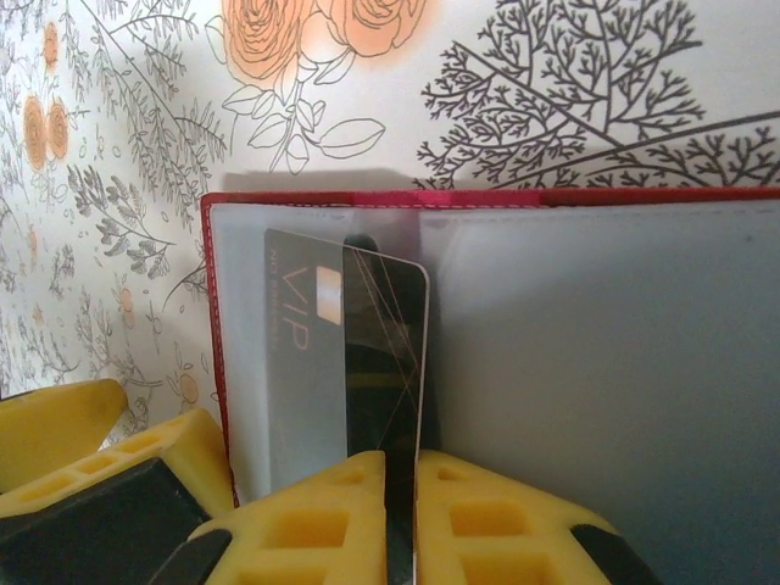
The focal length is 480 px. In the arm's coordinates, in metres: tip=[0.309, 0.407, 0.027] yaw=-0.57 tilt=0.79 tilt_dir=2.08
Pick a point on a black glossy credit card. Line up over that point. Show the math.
Black glossy credit card: pixel (385, 354)
Going straight down, the gripper lands at: (435, 453)
Error right in the picture ≈ -0.005 m
Error up in the picture ≈ 0.023 m
Picture right, in the arm's axes = (cos(yaw), sin(yaw)) = (cos(-0.57), sin(-0.57)) = (0.842, -0.540)
Picture up, in the arm's axes = (-sin(yaw), cos(yaw)) = (0.540, 0.842)
Move = error right × picture right + error up × picture up = -0.005 × (0.842, -0.540) + 0.023 × (0.540, 0.842) = (0.008, 0.022) m
Goal = tip + move = (0.309, 0.407) + (0.008, 0.022) = (0.317, 0.429) m
Length of the move = √(0.008² + 0.022²) = 0.023 m
Lined up already (within 0.02 m)? 0.023 ≥ 0.02, so no
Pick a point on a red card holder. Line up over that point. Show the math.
Red card holder: pixel (586, 354)
Going straight down, the gripper lands at: (435, 453)
Error right in the picture ≈ 0.033 m
Error up in the picture ≈ 0.027 m
Picture right, in the arm's axes = (cos(yaw), sin(yaw)) = (cos(-0.57), sin(-0.57)) = (0.842, -0.540)
Picture up, in the arm's axes = (-sin(yaw), cos(yaw)) = (0.540, 0.842)
Move = error right × picture right + error up × picture up = 0.033 × (0.842, -0.540) + 0.027 × (0.540, 0.842) = (0.042, 0.005) m
Goal = tip + move = (0.309, 0.407) + (0.042, 0.005) = (0.351, 0.412) m
Length of the move = √(0.042² + 0.005²) = 0.042 m
Lined up already (within 0.02 m)? 0.042 ≥ 0.02, so no
